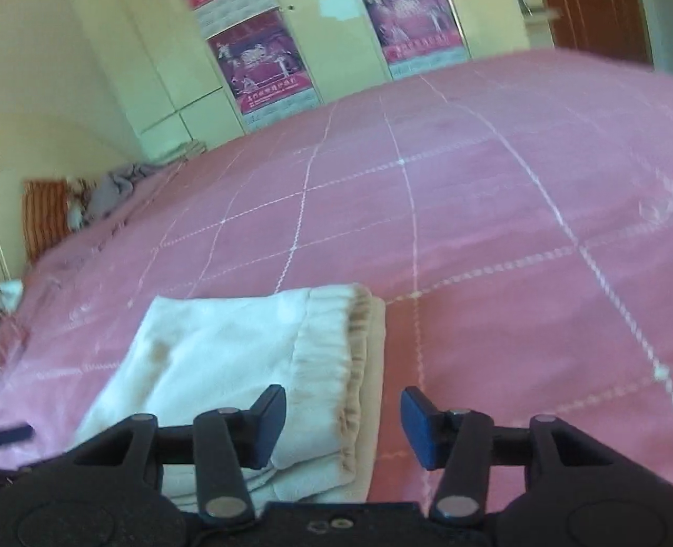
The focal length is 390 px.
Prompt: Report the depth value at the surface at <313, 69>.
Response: Approx. 1.74 m.

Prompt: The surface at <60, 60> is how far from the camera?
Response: Approx. 1.34 m.

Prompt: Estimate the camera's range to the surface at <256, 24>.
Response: Approx. 1.60 m.

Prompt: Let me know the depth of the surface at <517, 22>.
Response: Approx. 1.52 m.

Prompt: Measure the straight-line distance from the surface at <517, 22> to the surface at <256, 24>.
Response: Approx. 1.28 m.

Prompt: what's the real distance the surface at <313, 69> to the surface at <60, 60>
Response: Approx. 1.27 m.

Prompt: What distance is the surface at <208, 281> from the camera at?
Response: Approx. 0.52 m.

